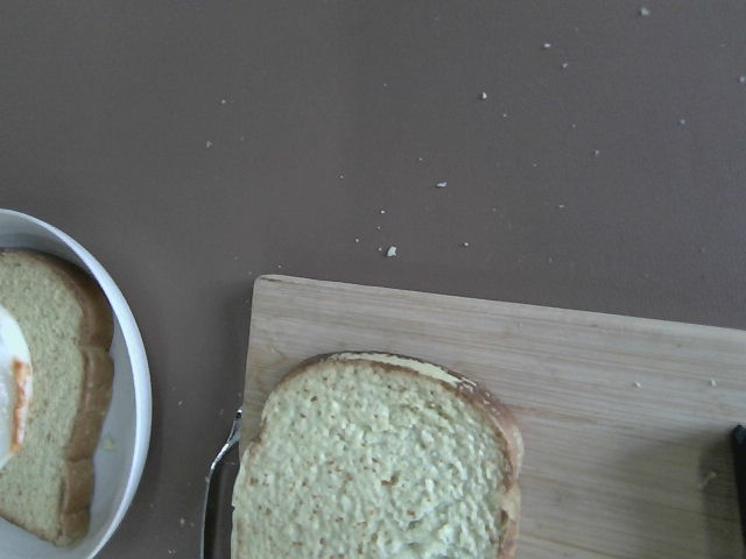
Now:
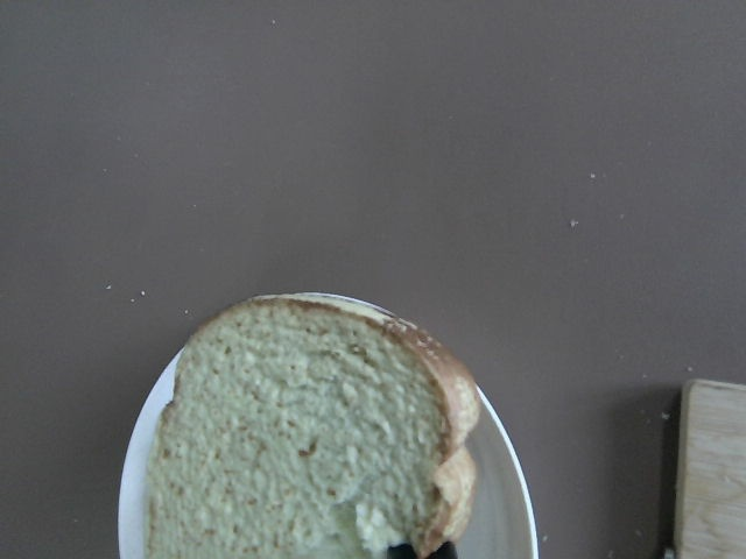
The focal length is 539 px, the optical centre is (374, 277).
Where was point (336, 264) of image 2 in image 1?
[39, 184]
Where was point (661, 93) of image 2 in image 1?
[278, 29]
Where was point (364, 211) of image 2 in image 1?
[59, 134]
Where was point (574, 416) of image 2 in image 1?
[206, 309]
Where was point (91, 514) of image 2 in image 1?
out of view
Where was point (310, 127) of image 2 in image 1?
[17, 54]
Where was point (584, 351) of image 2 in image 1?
[215, 256]
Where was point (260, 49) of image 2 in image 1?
out of view
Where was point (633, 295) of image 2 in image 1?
[250, 208]
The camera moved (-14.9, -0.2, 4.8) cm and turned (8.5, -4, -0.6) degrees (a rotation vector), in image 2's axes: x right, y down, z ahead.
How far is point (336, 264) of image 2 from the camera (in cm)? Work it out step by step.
Match in image 1: (39, 184)
Lens distortion: small
With the camera's turn undone = (39, 184) rotated by (-8.5, 4, 0.6) degrees = (94, 264)
Disparity in x = 94 − 336 = -242 px
Pixels from centre = 94 − 374 = -280 px
Depth = (focal length × move right − pixels from centre × move ahead) / disparity = (539 × (-14.9) − (-280) × 4.8) / (-242) = (-8031.1 − (-1344)) / (-242) = -6687.1 / (-242) = 27.6 cm
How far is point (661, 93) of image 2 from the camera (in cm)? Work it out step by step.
Match in image 1: (278, 29)
Lens distortion: small
With the camera's turn undone = (278, 29) rotated by (-8.5, 4, 0.6) degrees = (323, 121)
Disparity in x = 323 − 661 = -338 px
Pixels from centre = 323 − 374 = -51 px
Depth = (focal length × move right − pixels from centre × move ahead) / disparity = (539 × (-14.9) − (-51) × 4.8) / (-338) = (-8031.1 − (-244.8)) / (-338) = -7786.3 / (-338) = 23.0 cm
